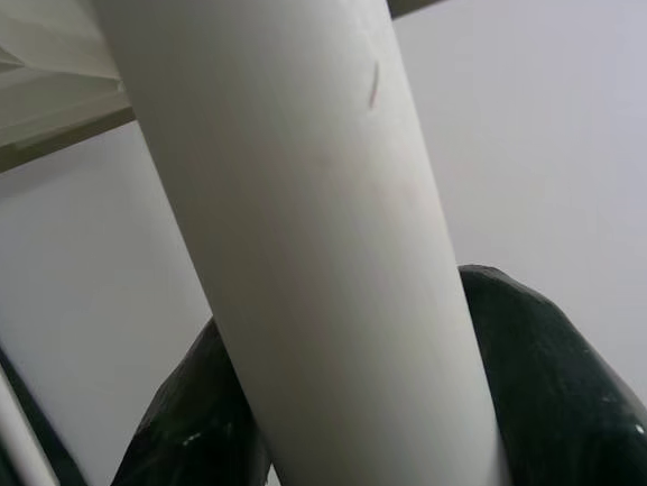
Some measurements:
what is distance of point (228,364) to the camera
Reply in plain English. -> Looks like 6.6 cm.
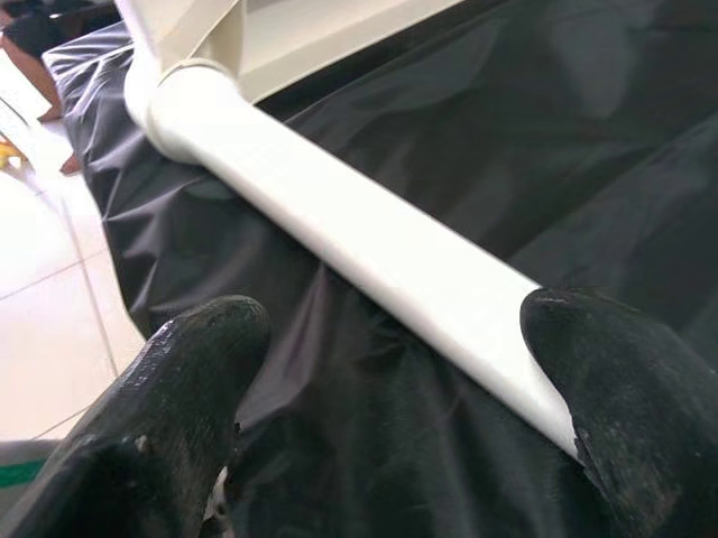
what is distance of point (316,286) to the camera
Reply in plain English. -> Looks like 15.0 cm.
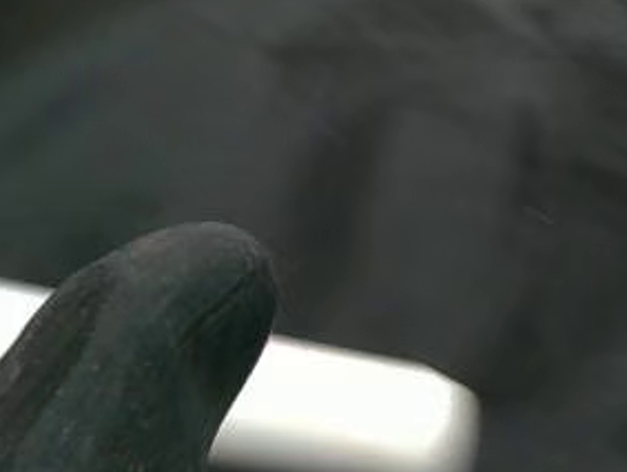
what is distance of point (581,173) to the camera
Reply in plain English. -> Looks like 32.1 cm.
